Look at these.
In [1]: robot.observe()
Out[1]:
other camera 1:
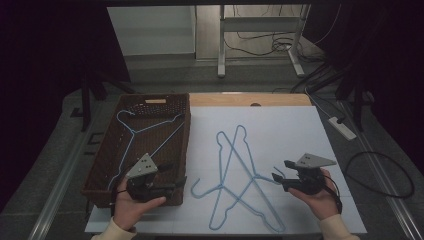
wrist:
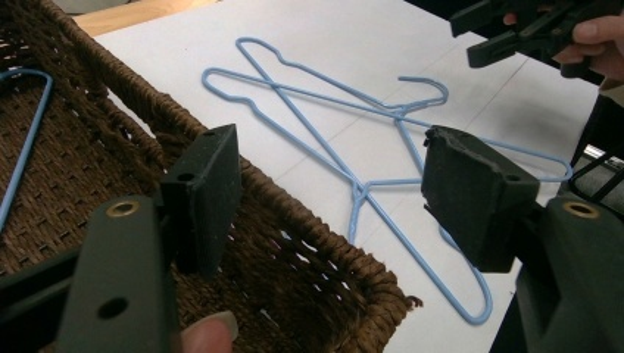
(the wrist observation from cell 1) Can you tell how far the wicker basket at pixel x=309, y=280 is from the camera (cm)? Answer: 13.9 cm
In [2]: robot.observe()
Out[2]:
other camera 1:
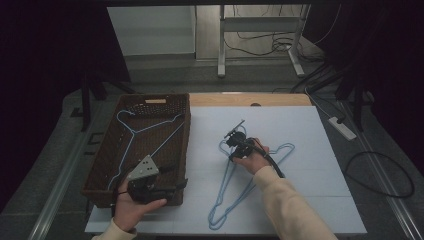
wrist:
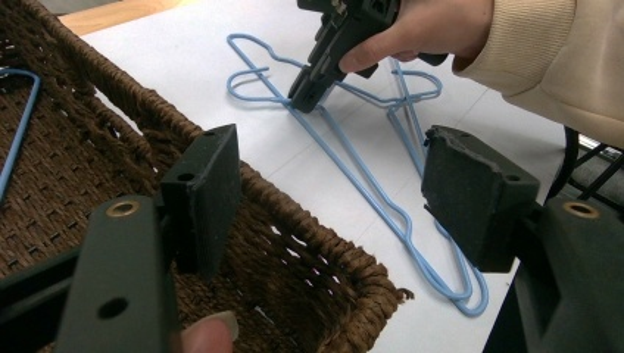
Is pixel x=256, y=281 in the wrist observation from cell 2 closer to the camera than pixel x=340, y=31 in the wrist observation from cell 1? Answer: yes
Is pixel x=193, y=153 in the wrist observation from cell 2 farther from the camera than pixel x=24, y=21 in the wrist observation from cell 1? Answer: no
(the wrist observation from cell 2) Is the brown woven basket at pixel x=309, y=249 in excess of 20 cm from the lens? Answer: no
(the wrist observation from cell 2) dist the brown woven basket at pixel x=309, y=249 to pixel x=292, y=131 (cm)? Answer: 20.7 cm
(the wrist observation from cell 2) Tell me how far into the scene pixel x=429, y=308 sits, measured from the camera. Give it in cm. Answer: 22.3 cm
